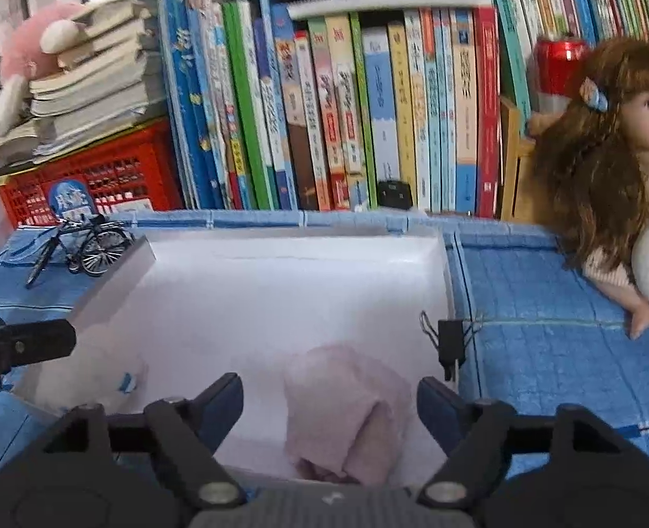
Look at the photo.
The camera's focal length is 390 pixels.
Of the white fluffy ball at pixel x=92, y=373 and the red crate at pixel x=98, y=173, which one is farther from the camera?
the red crate
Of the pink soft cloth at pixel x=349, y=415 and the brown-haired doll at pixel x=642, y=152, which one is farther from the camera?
the brown-haired doll
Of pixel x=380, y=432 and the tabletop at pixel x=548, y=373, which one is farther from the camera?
the tabletop at pixel x=548, y=373
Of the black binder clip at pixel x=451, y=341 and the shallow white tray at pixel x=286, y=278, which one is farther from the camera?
the shallow white tray
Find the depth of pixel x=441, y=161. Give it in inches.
16.2 inches
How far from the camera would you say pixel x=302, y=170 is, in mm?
442 millimeters
